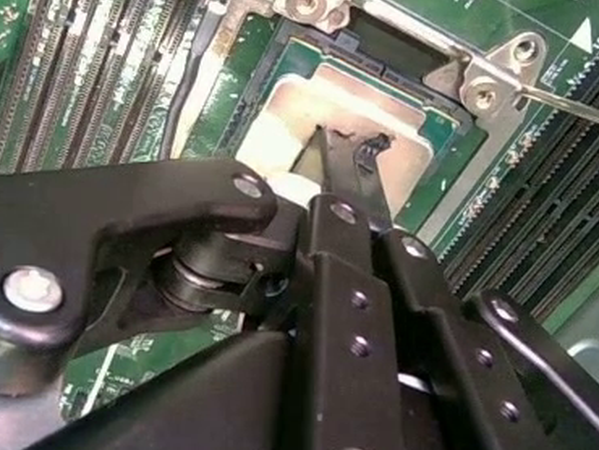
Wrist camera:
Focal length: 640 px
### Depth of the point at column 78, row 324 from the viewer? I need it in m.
Roughly 0.069 meters.

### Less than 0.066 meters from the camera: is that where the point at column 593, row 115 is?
No.

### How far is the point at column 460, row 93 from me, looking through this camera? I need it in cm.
Roughly 14.6 centimeters.

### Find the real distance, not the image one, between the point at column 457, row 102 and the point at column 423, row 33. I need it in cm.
Roughly 2.0 centimeters.

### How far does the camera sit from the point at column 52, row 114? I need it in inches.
Roughly 5.9 inches.

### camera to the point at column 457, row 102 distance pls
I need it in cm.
Roughly 15.2 centimeters.

